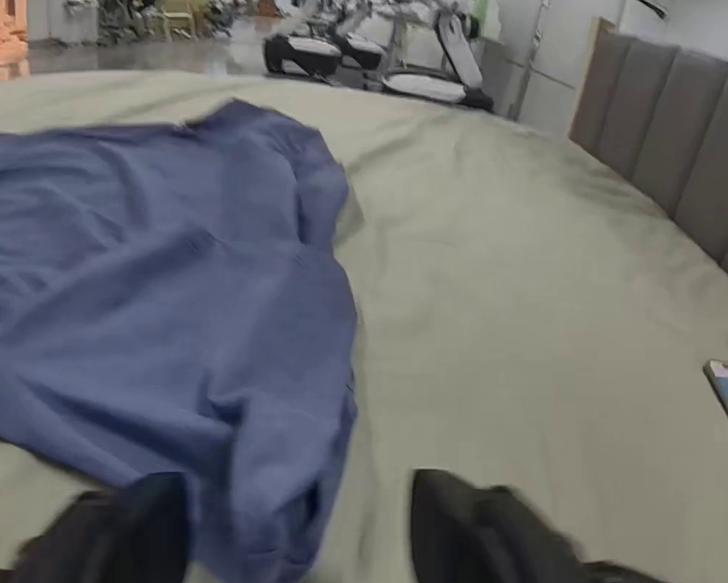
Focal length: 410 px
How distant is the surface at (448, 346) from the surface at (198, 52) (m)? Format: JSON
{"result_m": 5.871}
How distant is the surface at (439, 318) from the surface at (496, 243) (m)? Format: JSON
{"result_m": 0.157}
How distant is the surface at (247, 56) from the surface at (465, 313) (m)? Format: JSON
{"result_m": 5.503}
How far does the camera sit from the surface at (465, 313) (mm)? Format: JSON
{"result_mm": 295}
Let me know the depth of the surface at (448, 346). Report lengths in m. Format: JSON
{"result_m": 0.263}
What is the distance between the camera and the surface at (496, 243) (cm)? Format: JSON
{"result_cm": 40.1}
